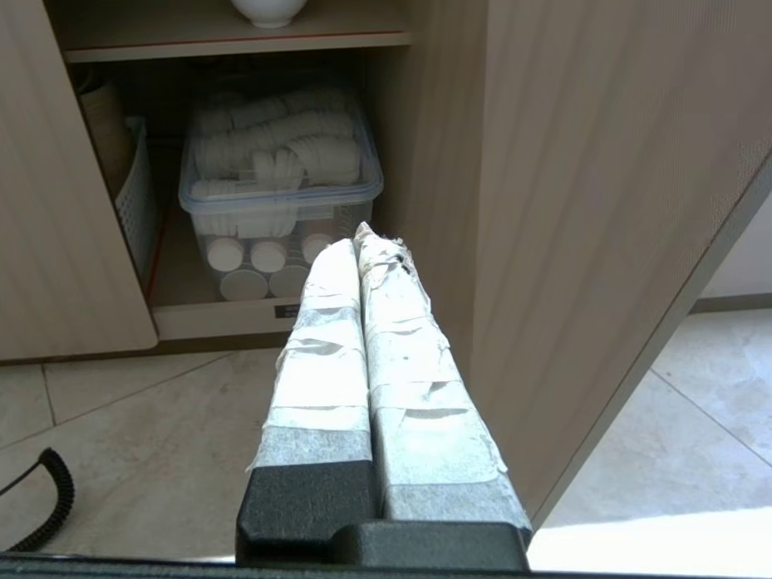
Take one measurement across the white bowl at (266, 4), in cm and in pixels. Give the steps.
True span ≈ 9.0 cm
Edge pixels: (233, 4), (304, 4)
Span in the image = 304 - 233 = 71 px
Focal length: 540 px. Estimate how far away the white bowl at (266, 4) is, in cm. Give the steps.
Distance from the camera = focal length * true span / span in the image = 540 * 9.0 / 71 = 68.5 cm
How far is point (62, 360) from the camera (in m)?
0.939
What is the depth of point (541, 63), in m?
0.385
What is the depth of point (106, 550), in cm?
70.6
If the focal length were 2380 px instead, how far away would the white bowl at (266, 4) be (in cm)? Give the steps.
Distance from the camera = focal length * true span / span in the image = 2380 * 9.0 / 71 = 301.7 cm
